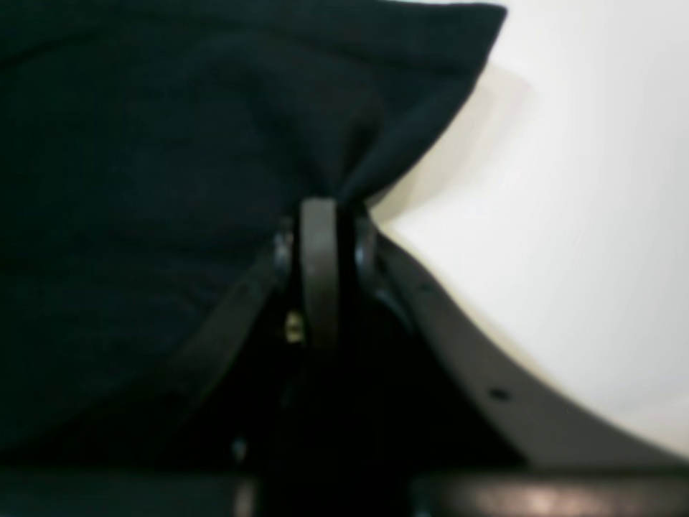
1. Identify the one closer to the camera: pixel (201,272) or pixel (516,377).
pixel (516,377)
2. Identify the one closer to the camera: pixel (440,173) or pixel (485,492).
pixel (485,492)
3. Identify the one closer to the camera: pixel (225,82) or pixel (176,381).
pixel (176,381)
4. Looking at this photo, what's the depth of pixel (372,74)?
12 cm
